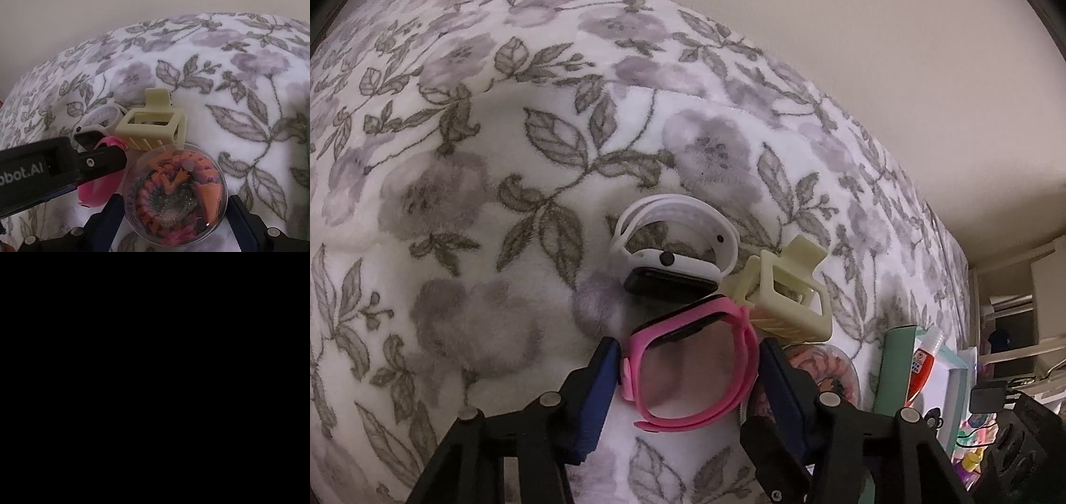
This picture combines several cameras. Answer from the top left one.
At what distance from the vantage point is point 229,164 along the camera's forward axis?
12.1 cm

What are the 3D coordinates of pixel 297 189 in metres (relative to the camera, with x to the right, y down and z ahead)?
(0.103, 0.043, 0.090)

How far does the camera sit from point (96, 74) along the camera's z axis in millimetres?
263

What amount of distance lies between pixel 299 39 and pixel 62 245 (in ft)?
1.047

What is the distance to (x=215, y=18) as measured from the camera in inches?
9.55

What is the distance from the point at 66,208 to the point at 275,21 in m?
0.387

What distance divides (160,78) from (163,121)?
7.3cm

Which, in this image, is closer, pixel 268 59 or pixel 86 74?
pixel 268 59

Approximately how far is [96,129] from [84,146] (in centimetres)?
2.7

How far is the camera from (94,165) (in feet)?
0.318

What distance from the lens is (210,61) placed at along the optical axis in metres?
0.186

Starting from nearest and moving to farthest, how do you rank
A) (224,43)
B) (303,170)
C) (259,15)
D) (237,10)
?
(303,170) → (224,43) → (259,15) → (237,10)

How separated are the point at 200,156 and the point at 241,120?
0.057 metres

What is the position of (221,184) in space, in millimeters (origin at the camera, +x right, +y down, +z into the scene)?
(38, 34, 93)

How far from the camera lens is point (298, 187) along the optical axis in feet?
0.297

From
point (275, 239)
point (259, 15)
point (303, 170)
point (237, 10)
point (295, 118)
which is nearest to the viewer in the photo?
point (275, 239)

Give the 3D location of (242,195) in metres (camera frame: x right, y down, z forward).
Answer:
(0.061, 0.048, 0.106)

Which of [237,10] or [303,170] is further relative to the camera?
[237,10]

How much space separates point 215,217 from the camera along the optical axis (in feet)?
0.273

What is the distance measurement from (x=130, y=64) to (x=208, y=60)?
0.107m

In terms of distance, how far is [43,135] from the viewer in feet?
0.791

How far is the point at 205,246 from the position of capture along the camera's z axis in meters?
0.095

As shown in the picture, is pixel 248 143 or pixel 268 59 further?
pixel 268 59
